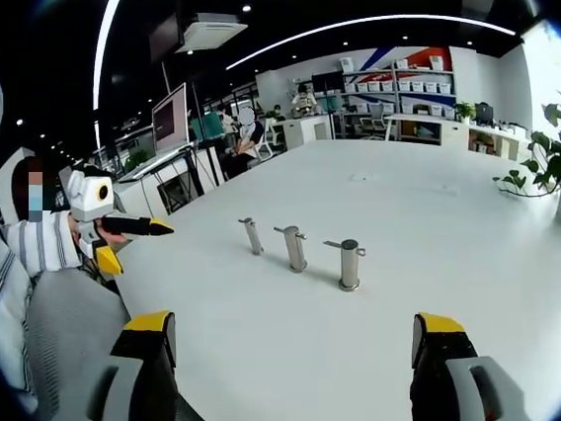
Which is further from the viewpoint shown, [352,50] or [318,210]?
[352,50]

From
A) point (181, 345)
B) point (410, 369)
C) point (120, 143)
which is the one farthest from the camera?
point (120, 143)

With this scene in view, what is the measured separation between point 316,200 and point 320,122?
3784 millimetres

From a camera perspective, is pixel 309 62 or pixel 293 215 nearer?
pixel 293 215

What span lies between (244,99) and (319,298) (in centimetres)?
633.1

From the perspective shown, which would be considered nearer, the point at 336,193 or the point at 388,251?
the point at 388,251

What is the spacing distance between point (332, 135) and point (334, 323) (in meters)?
4.273

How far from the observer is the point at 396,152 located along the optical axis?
0.721m

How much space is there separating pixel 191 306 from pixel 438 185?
0.592 m

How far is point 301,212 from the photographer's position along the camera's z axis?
0.429m

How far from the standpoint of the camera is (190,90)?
1.684 m

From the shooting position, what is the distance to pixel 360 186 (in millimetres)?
495

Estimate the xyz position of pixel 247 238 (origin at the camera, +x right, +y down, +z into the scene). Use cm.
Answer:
(-6.2, 5.2, 38.4)

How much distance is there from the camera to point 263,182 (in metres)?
0.665

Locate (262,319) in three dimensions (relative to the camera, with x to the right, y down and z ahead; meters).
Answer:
(-0.022, 0.127, 0.219)

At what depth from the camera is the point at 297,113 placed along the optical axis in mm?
4557

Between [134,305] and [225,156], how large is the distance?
2.565m

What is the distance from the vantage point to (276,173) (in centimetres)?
72.2

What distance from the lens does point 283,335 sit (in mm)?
195

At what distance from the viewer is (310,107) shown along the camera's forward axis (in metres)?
4.347

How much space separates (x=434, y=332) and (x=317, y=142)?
115.9cm

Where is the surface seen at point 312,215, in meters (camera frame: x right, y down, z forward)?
(0.064, 0.010, 0.410)

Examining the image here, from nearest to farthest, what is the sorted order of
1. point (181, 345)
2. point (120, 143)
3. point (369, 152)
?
point (181, 345) < point (369, 152) < point (120, 143)
